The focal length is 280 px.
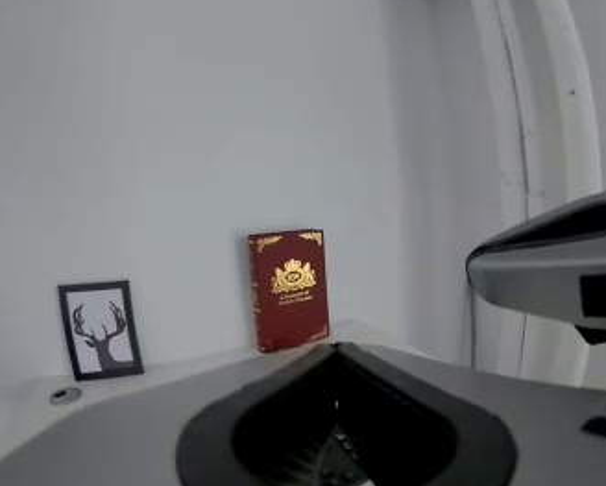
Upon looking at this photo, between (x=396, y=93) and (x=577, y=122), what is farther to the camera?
(x=396, y=93)

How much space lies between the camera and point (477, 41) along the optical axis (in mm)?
740

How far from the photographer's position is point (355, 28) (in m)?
0.713

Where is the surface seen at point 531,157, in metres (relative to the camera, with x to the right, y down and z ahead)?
(0.572, -0.198, 0.548)

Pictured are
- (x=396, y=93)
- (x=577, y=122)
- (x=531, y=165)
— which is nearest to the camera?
(x=577, y=122)

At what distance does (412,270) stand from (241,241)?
1.848 ft

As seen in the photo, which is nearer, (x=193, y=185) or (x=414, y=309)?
(x=193, y=185)

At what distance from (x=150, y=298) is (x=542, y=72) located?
1081mm

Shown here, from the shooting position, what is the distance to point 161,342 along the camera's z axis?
58.4cm

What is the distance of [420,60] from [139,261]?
1092 mm

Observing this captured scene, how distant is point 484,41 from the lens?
1.893 ft

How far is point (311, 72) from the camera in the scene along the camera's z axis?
66.8 cm

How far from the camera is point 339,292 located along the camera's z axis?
2.499 ft

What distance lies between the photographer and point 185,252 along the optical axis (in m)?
0.590

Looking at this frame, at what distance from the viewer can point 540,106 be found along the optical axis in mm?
508

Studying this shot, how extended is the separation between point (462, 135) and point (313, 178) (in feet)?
2.183

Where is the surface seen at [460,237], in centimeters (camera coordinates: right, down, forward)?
(60.4, -0.9, 97.8)

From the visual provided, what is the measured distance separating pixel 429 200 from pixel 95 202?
947mm

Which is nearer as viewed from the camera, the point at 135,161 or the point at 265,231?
the point at 135,161

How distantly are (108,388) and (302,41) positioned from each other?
0.944m

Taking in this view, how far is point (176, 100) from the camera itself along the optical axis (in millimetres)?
541

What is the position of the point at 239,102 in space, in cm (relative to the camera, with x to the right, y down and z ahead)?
(-15.6, -32.8, 60.0)

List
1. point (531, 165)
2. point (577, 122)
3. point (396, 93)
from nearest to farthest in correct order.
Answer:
point (577, 122), point (531, 165), point (396, 93)
